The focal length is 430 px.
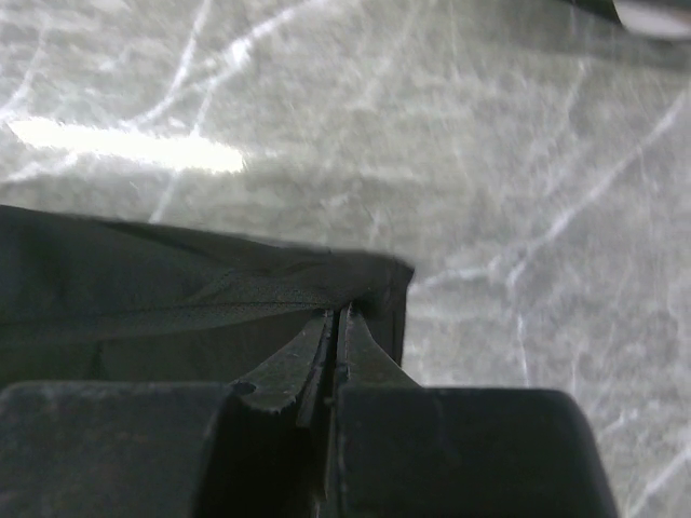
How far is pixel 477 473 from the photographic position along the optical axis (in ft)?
0.097

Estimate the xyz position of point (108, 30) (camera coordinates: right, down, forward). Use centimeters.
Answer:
(-14.1, -13.0, 24.1)

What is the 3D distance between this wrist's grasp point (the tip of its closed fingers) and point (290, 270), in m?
0.116

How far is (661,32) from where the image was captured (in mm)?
241

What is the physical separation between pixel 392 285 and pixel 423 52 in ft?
0.465

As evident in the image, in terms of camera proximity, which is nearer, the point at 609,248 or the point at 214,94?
the point at 214,94

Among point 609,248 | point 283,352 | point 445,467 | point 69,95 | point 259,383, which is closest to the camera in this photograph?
point 445,467

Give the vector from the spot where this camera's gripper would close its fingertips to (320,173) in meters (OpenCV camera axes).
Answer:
(-0.015, -0.069, 0.108)

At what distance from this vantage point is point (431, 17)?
0.249m

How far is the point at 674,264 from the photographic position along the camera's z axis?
276 millimetres

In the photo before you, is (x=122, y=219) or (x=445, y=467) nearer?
(x=445, y=467)

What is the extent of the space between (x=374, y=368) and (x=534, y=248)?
0.218 meters

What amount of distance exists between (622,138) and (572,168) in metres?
0.037

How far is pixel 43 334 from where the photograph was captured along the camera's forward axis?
259 mm

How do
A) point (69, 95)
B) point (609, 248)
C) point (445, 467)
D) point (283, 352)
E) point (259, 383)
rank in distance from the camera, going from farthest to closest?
point (609, 248)
point (69, 95)
point (283, 352)
point (259, 383)
point (445, 467)

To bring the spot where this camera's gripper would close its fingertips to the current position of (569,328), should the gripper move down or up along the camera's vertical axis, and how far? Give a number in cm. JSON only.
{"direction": "down", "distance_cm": 2.9}

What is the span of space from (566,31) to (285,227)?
207 millimetres

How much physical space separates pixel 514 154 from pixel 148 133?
8.71 inches

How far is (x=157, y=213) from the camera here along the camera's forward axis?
0.255 m

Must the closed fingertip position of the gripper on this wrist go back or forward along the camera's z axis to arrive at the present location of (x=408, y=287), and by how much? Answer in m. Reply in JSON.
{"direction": "forward", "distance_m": 0.120}

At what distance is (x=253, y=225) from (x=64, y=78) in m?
0.136

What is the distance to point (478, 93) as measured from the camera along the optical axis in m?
0.256

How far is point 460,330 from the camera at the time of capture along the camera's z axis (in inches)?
10.80

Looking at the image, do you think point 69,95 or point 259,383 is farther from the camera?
point 69,95

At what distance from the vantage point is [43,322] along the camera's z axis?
0.258 meters

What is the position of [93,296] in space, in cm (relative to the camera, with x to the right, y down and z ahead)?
(-16.0, 2.4, 25.8)

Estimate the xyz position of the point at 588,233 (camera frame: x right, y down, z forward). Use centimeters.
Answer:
(15.1, -1.5, 27.1)
